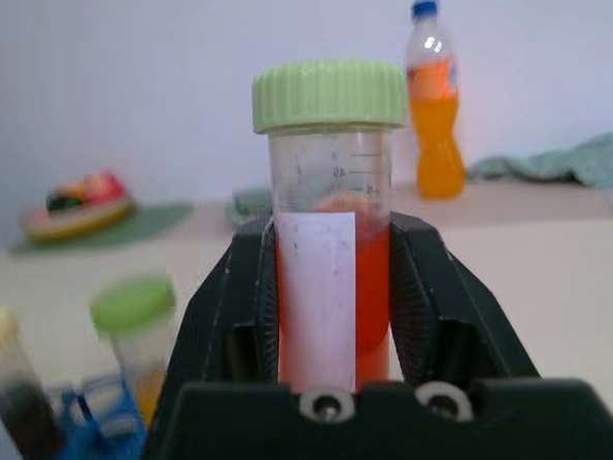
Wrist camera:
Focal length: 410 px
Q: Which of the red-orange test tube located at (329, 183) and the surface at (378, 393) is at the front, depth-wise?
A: the surface at (378, 393)
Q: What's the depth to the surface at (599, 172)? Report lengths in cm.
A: around 50.6 cm
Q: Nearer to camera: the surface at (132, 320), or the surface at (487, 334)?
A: the surface at (487, 334)
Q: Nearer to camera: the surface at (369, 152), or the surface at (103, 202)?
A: the surface at (369, 152)
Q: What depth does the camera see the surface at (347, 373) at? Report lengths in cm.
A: around 9.3 cm
